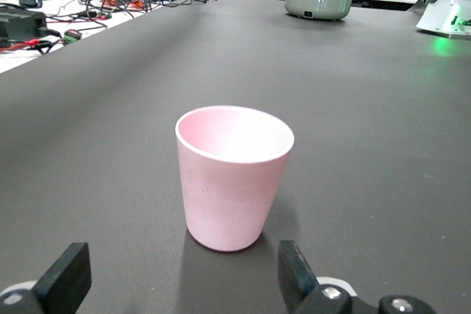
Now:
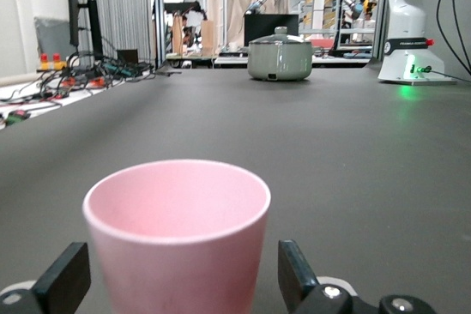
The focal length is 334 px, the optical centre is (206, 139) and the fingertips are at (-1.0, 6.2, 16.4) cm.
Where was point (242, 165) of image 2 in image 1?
[271, 109]
